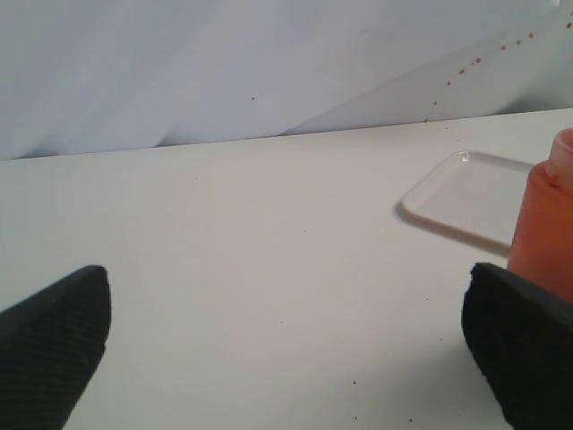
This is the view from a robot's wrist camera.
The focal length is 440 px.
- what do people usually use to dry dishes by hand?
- a dish towel
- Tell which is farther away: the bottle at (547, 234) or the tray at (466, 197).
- Measured from the camera, the farther of the bottle at (547, 234) and the tray at (466, 197) is the tray.
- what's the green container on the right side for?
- The container on the right is orange-red, not green, and its use isn't clear from the photo.
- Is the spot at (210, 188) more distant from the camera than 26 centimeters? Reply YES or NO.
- YES
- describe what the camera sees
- A mostly empty pale tabletop with a shallow light-colored tray and part of an orange-red container at the right, plus dark gripper fingers at the lower corners.
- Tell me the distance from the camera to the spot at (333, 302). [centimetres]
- Looking through the camera, the spot at (333, 302) is about 38.7 centimeters away.
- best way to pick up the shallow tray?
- Grip it by its raised rim and keep it level as you lift.
